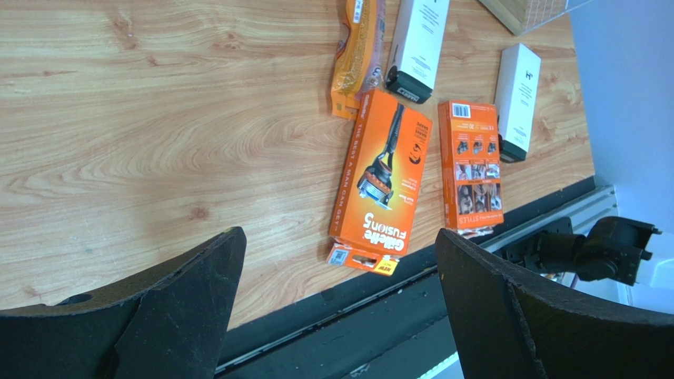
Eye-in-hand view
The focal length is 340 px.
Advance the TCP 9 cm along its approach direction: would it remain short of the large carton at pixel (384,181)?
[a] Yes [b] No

a

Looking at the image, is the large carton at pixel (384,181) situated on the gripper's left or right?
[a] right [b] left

a

